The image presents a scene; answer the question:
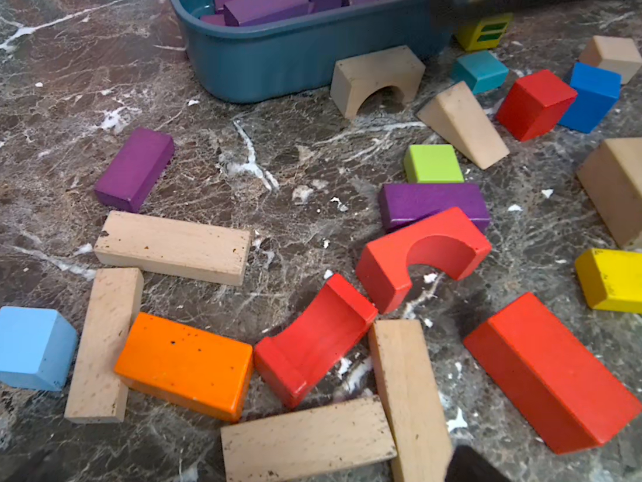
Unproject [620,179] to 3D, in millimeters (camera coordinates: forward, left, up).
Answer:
(272, -175, 34)

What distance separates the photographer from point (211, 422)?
7.31 inches

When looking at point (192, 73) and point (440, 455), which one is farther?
point (192, 73)

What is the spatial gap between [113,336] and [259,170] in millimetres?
142

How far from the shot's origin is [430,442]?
18.4 cm

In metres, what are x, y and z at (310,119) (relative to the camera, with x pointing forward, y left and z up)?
(0.308, 0.011, 0.088)

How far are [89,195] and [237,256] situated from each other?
11.8 centimetres

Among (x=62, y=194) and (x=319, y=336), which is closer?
(x=319, y=336)

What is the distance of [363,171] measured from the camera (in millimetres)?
285

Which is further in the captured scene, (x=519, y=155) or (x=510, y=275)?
(x=519, y=155)

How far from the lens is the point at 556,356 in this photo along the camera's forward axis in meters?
0.198

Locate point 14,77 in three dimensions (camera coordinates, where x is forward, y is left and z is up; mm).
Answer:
(298, 263, 132)

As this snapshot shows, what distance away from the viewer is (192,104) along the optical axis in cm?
30.3

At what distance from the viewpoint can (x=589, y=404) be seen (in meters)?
0.189

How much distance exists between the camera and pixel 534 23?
1.334 ft

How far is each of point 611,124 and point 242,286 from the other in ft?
0.984

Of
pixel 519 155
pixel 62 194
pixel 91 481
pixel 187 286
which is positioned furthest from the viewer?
pixel 519 155

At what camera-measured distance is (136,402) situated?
0.184 metres

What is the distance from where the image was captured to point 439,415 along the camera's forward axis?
0.191 meters

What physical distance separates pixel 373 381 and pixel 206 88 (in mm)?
233

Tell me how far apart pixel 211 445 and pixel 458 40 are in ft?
1.208

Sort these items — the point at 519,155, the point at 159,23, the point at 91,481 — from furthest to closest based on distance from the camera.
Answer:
the point at 159,23, the point at 519,155, the point at 91,481

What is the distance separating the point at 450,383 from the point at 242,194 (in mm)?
160
